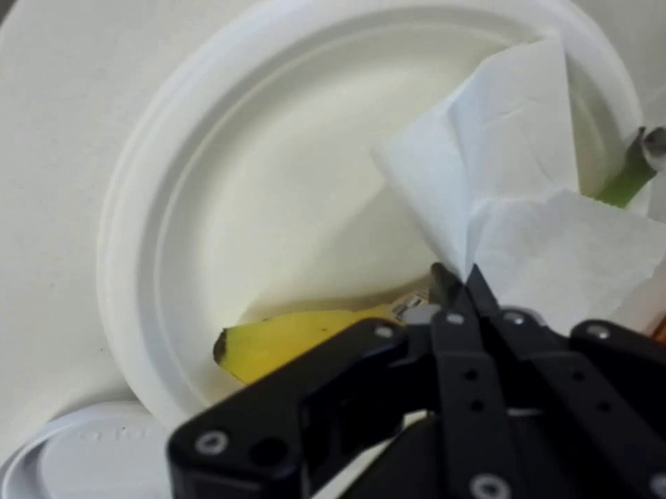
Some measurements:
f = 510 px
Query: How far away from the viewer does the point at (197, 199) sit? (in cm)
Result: 18.6 centimeters.
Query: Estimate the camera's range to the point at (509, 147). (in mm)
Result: 163 millimeters.
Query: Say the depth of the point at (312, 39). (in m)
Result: 0.155 meters.
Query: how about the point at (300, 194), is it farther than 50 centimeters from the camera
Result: Nope.
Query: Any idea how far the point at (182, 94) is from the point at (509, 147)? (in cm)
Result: 10.5 centimeters.
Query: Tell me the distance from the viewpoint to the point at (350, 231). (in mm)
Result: 206 millimeters.
